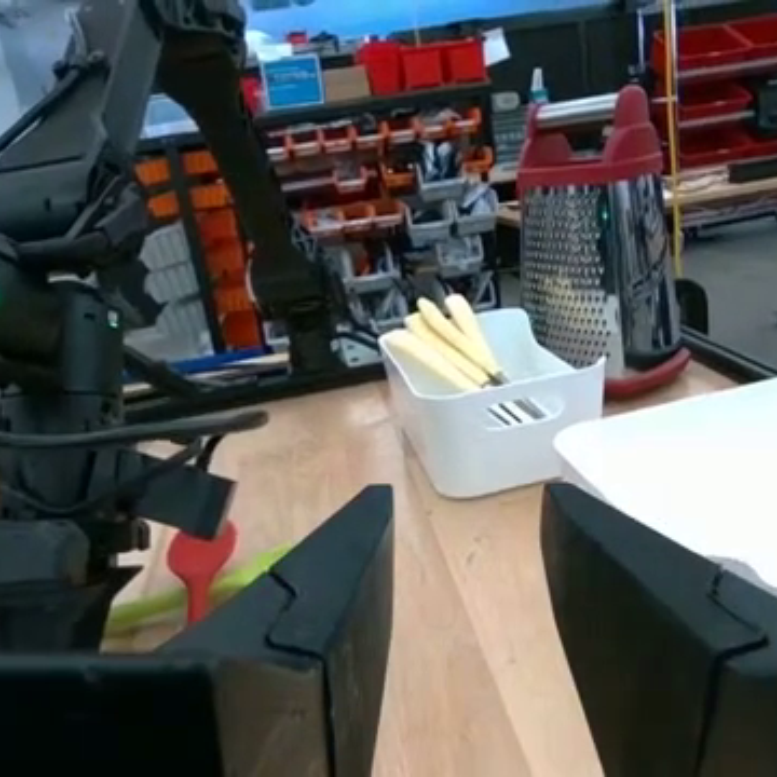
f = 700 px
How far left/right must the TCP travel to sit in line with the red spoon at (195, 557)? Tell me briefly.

0.136 m to the left, roughly.

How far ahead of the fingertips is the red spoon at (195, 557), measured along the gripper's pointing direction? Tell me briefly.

Close to 0.272 m.

